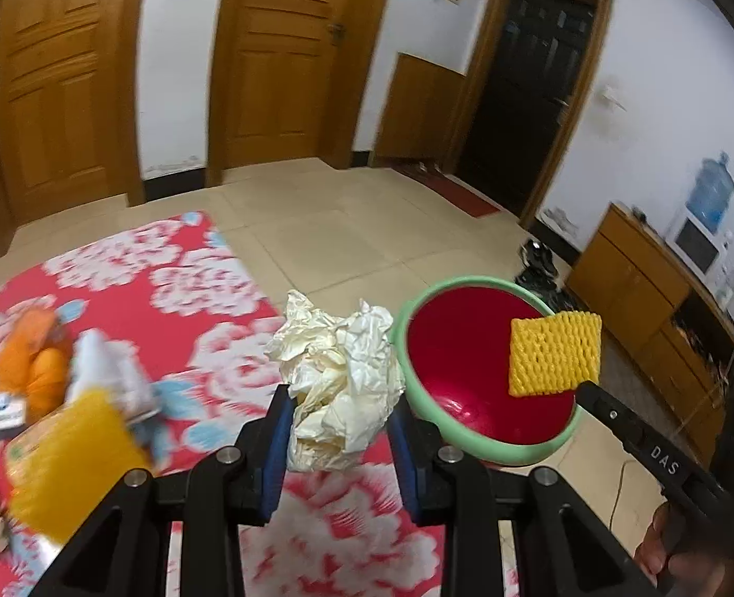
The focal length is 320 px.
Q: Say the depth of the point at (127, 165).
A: approximately 1129mm
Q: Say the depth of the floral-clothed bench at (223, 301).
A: approximately 269mm
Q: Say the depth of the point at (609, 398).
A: approximately 162mm
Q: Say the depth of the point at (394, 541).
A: approximately 155mm
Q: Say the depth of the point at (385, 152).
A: approximately 2171mm
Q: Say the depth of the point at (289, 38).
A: approximately 1381mm
